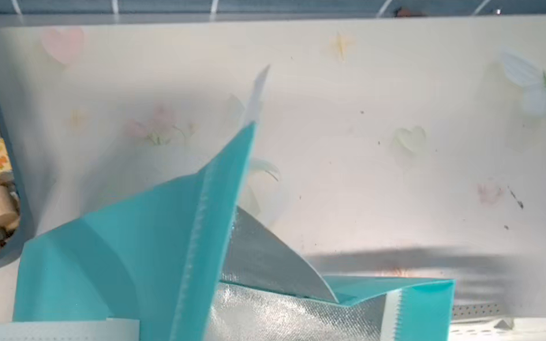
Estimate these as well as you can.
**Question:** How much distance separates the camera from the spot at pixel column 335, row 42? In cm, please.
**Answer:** 55

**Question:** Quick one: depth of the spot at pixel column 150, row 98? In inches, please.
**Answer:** 18

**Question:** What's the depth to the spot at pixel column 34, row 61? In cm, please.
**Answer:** 43

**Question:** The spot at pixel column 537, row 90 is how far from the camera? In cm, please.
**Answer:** 60

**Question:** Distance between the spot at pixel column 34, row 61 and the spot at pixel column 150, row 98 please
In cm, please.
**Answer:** 14

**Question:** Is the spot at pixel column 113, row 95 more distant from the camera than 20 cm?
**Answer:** yes

